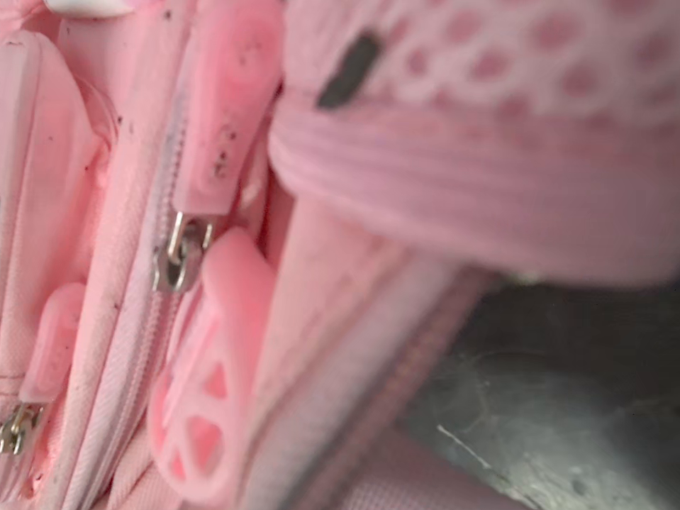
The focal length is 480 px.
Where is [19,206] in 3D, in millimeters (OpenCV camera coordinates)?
(-87, -13, 113)

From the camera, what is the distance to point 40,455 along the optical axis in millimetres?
132

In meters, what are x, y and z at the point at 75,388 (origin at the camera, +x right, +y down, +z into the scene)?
(-0.067, 0.032, 0.108)

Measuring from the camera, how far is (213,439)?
80 millimetres

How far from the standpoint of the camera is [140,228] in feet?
0.30

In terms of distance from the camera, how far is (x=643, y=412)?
4.70 inches

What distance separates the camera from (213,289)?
0.08 metres

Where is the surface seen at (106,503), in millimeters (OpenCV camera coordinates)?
(-62, 64, 115)

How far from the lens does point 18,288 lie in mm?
118

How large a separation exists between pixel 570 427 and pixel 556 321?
0.075 feet

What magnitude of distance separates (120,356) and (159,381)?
0.01 meters

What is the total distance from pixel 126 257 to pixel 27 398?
0.227ft

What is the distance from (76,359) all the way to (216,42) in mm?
84

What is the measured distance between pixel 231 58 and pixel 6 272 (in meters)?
0.10

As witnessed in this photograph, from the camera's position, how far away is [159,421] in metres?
0.09

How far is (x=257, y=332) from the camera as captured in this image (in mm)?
77

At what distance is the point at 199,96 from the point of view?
0.07 metres
